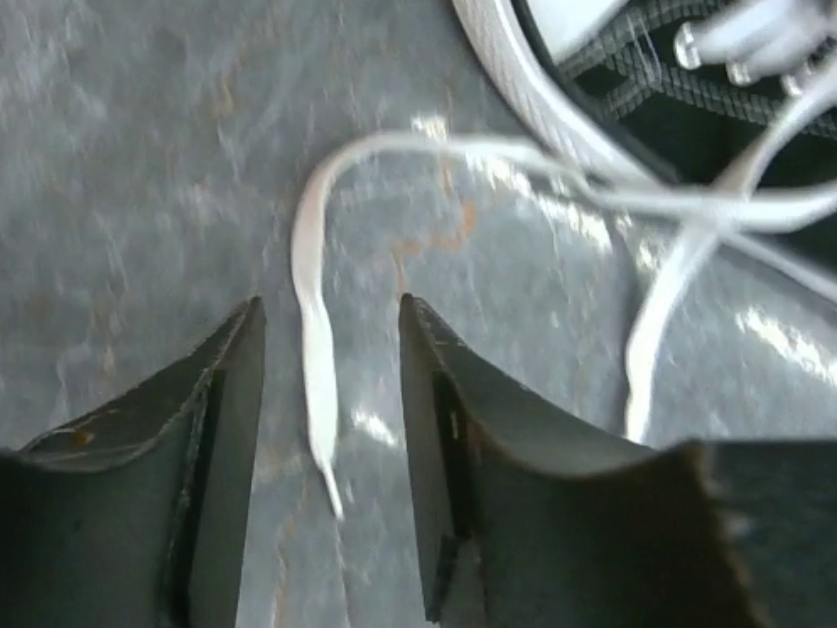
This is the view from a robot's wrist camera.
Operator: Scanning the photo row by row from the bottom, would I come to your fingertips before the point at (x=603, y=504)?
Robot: No.
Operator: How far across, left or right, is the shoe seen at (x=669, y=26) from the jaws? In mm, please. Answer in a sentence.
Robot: The side offset from the fingertips to the shoe seen at (x=669, y=26) works out to 88 millimeters to the right.
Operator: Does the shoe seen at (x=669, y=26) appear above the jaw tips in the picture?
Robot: Yes.
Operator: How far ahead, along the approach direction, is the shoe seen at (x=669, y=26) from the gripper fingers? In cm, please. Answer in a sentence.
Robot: Depth-wise, along the approach, the shoe seen at (x=669, y=26) lies in front of the fingers by 6.9 centimeters.
